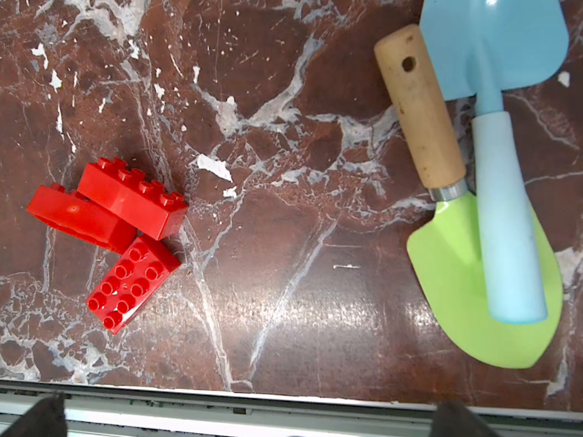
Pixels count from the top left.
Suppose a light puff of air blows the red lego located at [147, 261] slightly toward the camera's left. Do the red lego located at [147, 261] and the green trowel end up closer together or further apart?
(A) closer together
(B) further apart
(B)
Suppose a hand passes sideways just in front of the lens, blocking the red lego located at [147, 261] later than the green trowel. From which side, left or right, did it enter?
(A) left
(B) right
(B)
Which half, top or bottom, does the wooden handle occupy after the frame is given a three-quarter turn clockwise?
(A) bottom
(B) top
(B)
